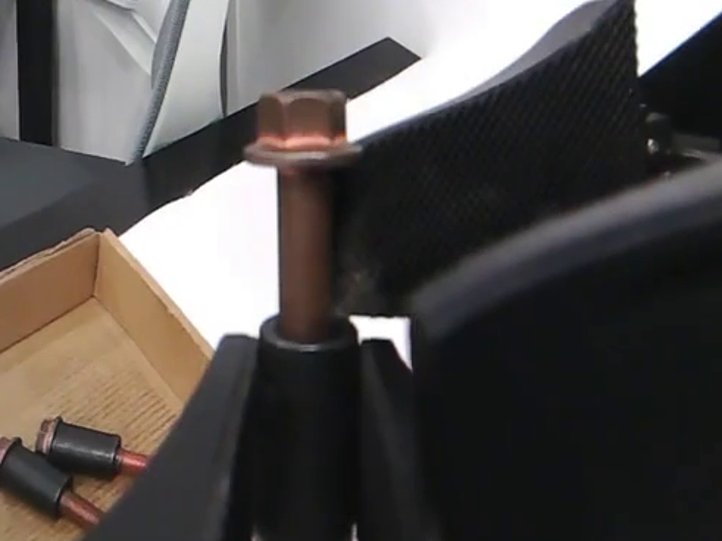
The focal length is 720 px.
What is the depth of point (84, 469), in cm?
34.7
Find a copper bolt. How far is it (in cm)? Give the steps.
Location: (302, 122)
Endpoints: (290, 91), (332, 314)
Apparent span = sqrt((332 - 290)^2 + (314 - 91)^2) = 227 px
Actual span ≈ 3.3 cm
Distance from the camera = focal length * actual span / apparent span = 720 * 3.3 / 227 = 10.5 cm
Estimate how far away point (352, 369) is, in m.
0.102
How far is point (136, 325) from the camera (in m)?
0.415
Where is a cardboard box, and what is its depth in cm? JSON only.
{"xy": [72, 335], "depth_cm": 41.9}
